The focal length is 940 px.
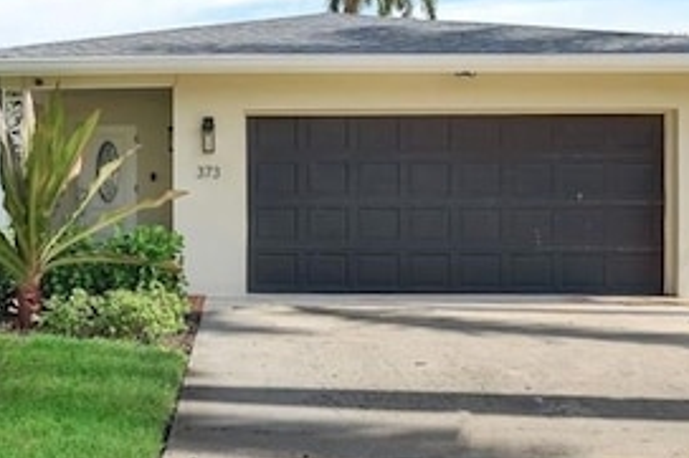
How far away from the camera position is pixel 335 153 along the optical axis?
11.5 metres

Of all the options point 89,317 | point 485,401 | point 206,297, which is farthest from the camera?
point 206,297

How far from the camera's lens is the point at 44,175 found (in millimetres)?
8094

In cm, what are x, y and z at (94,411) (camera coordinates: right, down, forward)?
(-147, 108, 545)

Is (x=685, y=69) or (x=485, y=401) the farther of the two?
(x=685, y=69)

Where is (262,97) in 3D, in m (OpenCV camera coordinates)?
(-0.99, -1.57, 11.21)

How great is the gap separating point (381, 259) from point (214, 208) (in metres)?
2.12

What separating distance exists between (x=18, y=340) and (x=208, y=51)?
4702mm

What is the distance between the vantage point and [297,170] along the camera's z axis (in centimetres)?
1145

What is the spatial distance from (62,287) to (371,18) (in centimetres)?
712

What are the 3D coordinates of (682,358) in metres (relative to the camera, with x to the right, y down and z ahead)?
(2.68, 1.03, 8.20)

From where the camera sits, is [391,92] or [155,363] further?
[391,92]

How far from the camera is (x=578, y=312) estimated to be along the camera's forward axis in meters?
10.5

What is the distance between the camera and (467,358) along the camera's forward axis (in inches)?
311

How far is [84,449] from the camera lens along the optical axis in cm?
473

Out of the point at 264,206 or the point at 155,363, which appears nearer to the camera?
the point at 155,363

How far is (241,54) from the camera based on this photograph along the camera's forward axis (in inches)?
419

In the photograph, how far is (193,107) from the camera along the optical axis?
1111 centimetres

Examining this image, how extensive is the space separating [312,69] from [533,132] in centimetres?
293

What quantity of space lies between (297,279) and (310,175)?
1269 mm

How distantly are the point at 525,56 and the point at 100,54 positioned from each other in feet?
15.7

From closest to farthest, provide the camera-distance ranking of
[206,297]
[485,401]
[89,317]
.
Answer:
[485,401] → [89,317] → [206,297]

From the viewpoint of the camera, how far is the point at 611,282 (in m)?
12.0
